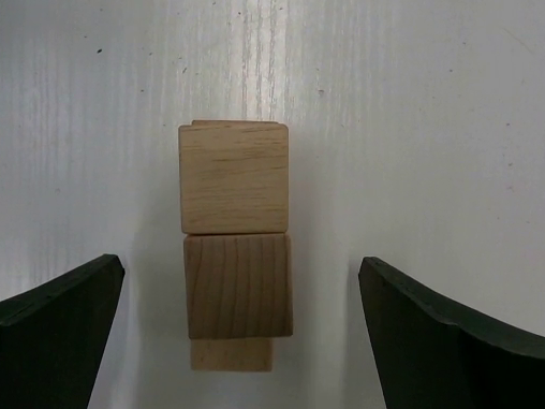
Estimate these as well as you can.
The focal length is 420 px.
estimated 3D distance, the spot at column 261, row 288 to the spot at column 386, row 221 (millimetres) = 67
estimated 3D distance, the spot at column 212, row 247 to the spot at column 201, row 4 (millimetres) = 90
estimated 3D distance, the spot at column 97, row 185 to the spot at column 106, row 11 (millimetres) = 62
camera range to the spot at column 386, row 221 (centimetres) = 16.2
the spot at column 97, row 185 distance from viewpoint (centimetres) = 15.3
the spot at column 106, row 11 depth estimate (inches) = 5.8
